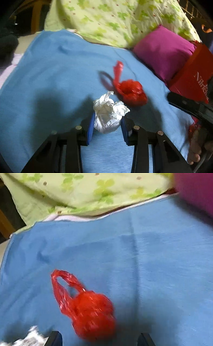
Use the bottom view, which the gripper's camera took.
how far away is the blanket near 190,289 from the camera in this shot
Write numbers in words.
Twenty-one centimetres
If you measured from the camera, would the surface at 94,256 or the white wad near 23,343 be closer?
The white wad near 23,343
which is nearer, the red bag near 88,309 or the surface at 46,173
The red bag near 88,309
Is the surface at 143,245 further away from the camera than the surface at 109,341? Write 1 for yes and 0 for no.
1
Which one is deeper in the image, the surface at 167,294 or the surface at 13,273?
The surface at 13,273
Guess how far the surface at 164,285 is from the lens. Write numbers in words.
Twenty-three centimetres
